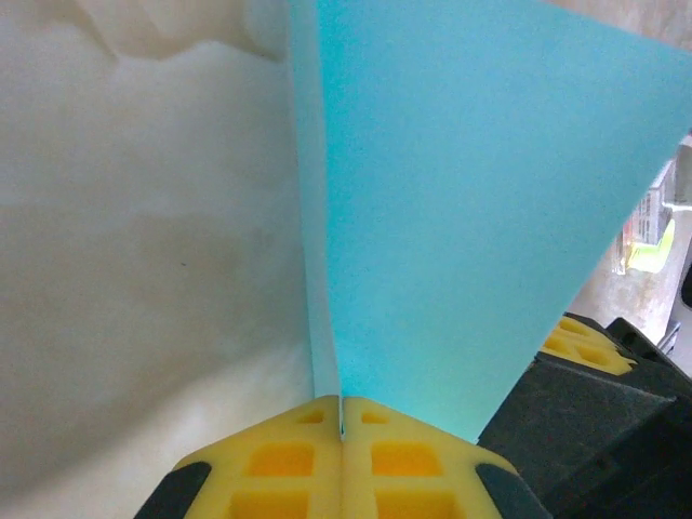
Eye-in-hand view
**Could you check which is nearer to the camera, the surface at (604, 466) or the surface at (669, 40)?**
surface at (604, 466)

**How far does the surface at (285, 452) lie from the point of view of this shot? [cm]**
7.2

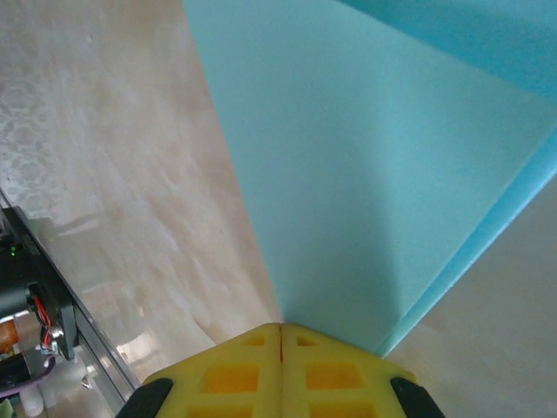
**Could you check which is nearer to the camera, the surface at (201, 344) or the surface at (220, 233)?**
surface at (220, 233)

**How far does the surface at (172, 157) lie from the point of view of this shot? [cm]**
11.6

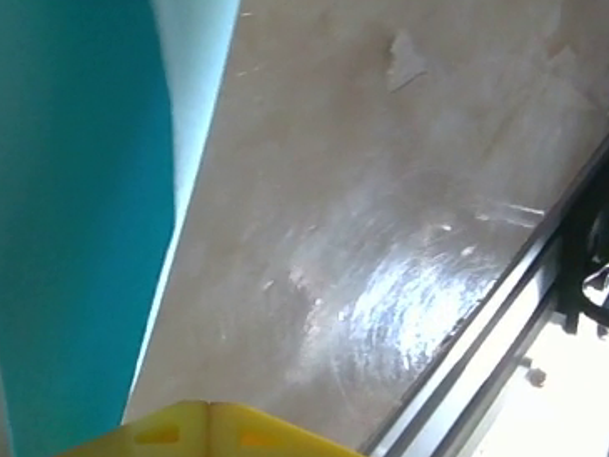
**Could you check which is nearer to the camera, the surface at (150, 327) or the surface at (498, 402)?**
surface at (150, 327)

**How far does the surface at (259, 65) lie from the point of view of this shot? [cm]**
11.2

